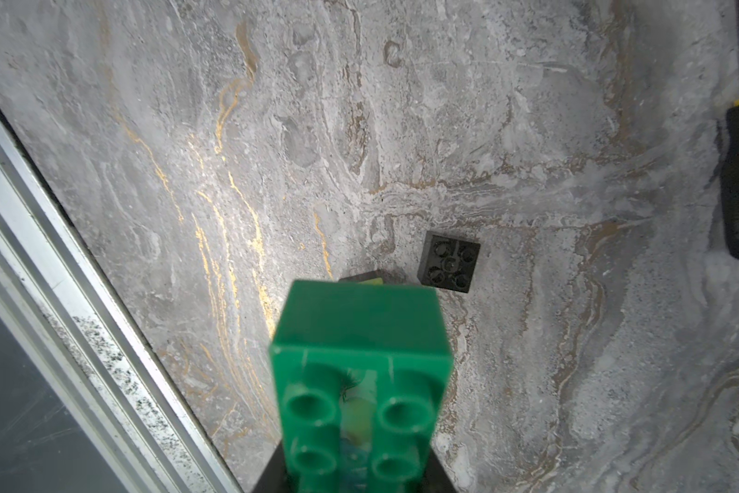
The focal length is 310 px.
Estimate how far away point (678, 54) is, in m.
0.191
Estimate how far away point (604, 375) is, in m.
0.241
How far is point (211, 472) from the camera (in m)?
0.269
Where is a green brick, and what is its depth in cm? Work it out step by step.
Pixel: (361, 358)
Opposite edges: (279, 408), (436, 416)
Span in pixels = √((436 − 279)² + (416 − 408)²) = 157 px
Real span ≈ 2.8 cm
Distance from the camera = focal length × real span / span in pixels = 310 × 2.8 / 157 = 5.5 cm
